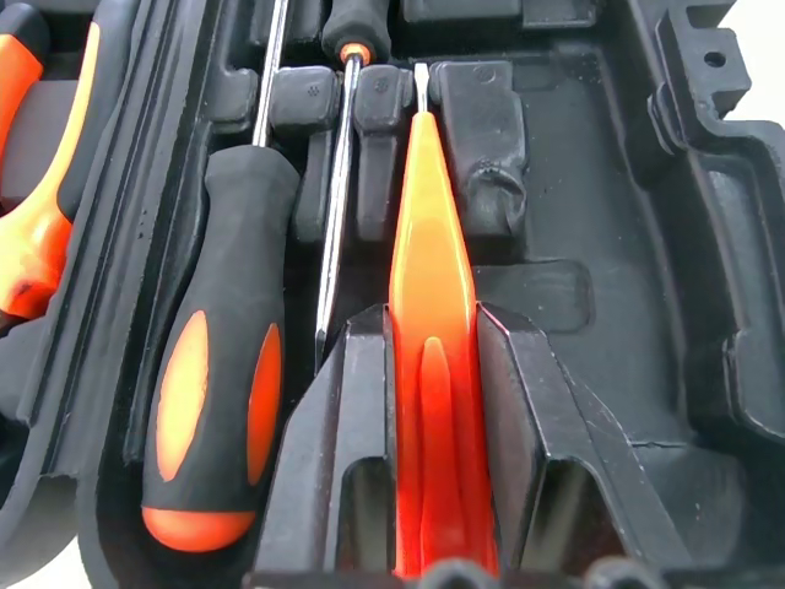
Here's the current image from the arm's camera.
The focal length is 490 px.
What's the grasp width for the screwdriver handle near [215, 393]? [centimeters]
2.3 cm
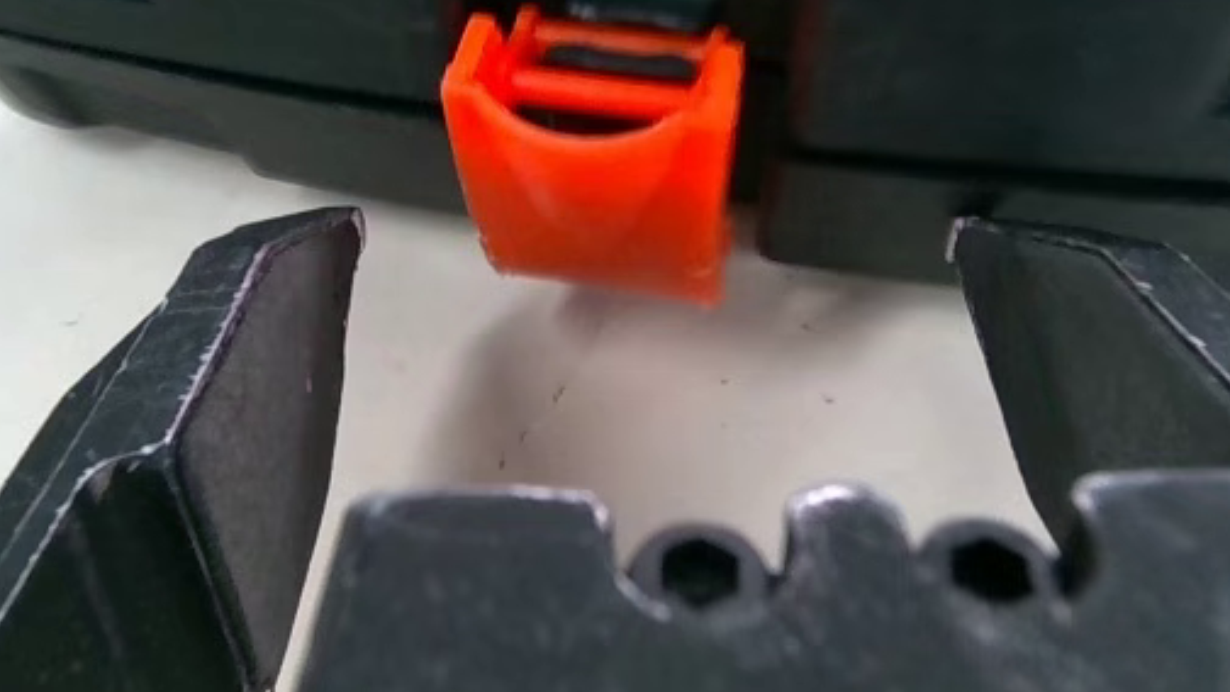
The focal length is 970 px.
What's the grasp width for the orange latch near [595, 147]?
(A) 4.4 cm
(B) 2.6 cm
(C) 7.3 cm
(B) 2.6 cm
